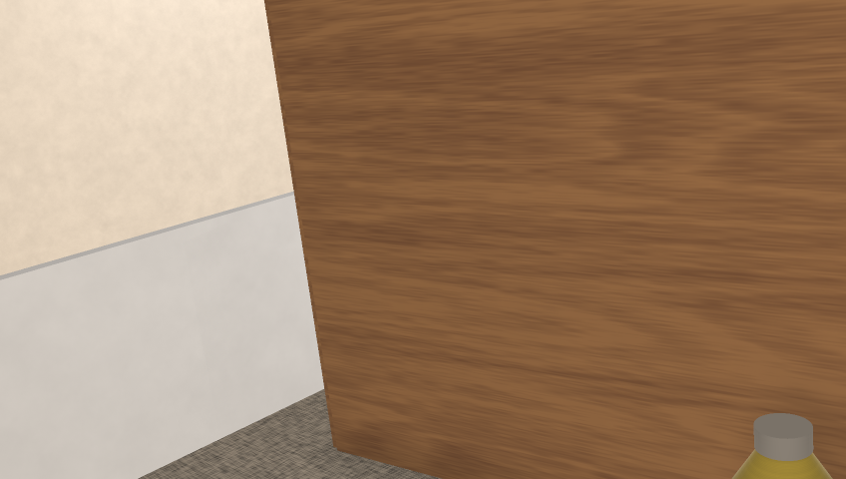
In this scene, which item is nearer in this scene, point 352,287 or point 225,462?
point 352,287

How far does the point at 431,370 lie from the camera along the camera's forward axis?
711 millimetres

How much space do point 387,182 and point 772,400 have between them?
30.3 centimetres

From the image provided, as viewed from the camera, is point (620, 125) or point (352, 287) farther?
point (352, 287)

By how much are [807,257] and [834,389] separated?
0.259 feet

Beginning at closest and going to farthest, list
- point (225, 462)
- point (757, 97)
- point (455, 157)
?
point (757, 97) → point (455, 157) → point (225, 462)

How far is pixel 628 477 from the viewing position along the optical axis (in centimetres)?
63.0

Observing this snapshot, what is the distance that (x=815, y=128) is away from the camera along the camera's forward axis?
495mm

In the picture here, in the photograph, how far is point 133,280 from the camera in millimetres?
1064

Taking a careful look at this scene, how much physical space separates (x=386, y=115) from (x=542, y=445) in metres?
0.263

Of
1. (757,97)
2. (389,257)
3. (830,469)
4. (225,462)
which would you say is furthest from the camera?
(225,462)

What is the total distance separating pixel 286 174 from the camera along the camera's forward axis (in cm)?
377.5

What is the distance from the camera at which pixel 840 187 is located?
49.6 centimetres

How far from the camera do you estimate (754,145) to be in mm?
517

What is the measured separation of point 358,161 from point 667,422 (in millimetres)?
290

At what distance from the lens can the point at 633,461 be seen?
624mm

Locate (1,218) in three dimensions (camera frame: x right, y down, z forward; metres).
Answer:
(-1.437, -0.073, 3.156)

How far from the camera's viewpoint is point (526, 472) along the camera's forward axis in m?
0.683

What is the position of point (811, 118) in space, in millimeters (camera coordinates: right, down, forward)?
(208, -65, 495)

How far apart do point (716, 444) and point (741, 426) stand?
0.022 meters

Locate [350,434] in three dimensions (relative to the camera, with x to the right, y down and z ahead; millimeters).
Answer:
(-62, 166, 788)

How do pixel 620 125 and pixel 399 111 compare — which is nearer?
pixel 620 125

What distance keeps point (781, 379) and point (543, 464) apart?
0.194m
